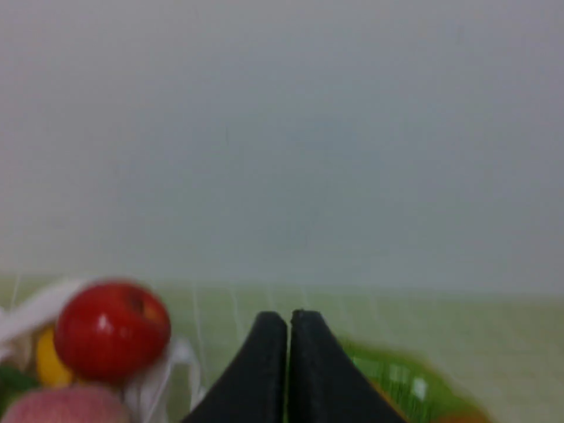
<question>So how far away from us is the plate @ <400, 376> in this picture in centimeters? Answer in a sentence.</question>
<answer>It's roughly 55.4 cm from the lens.</answer>
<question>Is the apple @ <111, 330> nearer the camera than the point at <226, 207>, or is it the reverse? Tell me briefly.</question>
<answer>The apple @ <111, 330>, by the look of it.</answer>
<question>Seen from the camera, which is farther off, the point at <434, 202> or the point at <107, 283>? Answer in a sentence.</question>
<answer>The point at <434, 202> is deeper.</answer>
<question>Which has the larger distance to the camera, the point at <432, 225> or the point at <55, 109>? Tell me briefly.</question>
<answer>Probably the point at <432, 225>.</answer>
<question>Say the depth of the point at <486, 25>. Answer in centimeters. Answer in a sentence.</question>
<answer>The camera is 54.7 cm from the point at <486, 25>.</answer>
